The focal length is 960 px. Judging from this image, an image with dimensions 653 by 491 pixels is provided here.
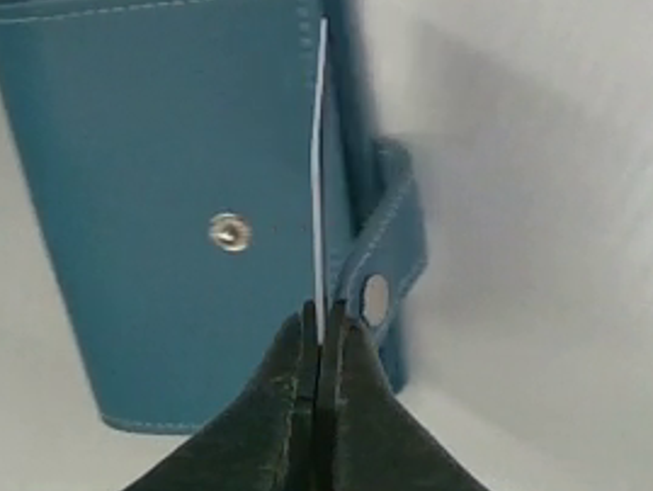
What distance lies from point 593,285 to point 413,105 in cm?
5.6

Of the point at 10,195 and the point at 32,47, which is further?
the point at 10,195

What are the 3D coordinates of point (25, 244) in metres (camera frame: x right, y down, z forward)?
(-0.075, 0.000, 0.240)

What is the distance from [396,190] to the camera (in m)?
0.19

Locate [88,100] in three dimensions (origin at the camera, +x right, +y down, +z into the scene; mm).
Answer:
(-50, -30, 200)

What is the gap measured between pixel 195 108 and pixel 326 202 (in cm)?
3.3

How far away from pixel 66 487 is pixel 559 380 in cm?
14.3

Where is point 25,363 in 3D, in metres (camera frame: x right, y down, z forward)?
(-0.080, 0.031, 0.257)

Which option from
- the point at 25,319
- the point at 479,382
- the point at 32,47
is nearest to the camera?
the point at 32,47

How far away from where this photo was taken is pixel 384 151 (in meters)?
0.20

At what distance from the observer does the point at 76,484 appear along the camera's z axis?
0.27 meters

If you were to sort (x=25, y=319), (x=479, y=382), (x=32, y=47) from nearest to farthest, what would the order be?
(x=32, y=47) → (x=479, y=382) → (x=25, y=319)

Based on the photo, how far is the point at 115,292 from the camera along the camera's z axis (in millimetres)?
219

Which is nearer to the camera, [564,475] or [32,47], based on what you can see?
[32,47]

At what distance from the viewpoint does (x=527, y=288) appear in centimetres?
21.2

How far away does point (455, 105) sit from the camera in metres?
0.20

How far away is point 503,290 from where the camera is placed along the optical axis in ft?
0.70

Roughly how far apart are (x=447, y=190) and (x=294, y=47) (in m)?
0.05

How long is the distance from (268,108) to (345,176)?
2.1cm

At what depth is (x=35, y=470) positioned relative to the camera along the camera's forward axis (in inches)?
10.81

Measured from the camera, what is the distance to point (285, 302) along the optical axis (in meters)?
0.21

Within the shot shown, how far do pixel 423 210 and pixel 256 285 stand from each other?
0.04m
